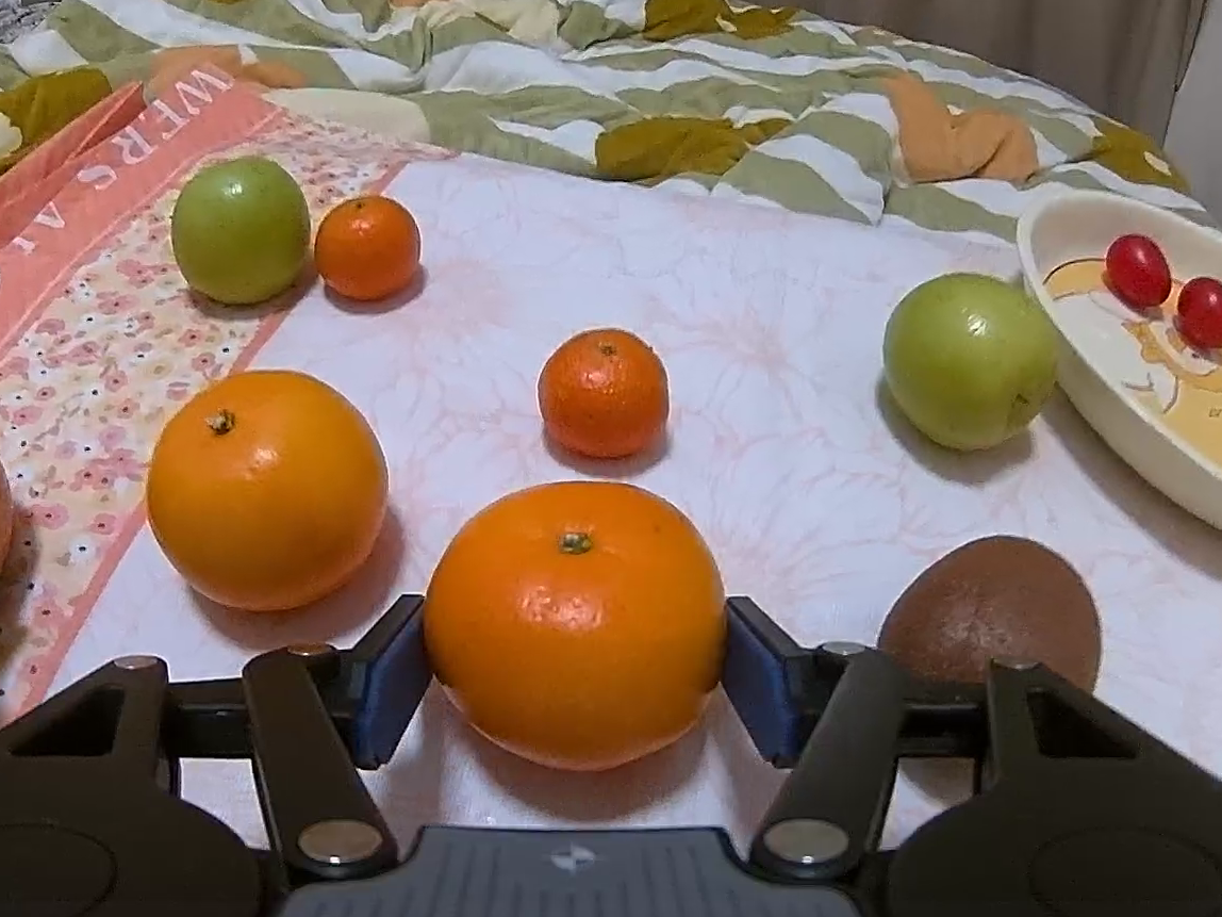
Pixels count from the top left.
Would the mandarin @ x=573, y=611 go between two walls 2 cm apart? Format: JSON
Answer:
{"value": false}
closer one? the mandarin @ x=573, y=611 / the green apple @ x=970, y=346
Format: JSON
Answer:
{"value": "mandarin"}
